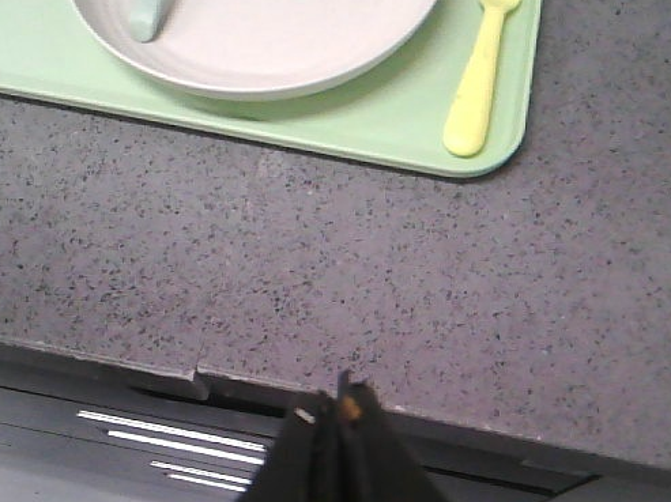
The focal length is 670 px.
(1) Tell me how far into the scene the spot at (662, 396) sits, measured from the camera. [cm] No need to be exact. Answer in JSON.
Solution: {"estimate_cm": 30}
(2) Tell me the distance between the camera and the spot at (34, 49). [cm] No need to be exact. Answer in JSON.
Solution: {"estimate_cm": 39}
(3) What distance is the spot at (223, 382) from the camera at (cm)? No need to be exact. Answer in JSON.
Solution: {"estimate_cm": 31}
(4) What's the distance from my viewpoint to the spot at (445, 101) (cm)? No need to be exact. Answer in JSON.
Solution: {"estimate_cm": 38}
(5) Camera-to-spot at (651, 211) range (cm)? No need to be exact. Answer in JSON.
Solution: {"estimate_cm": 34}
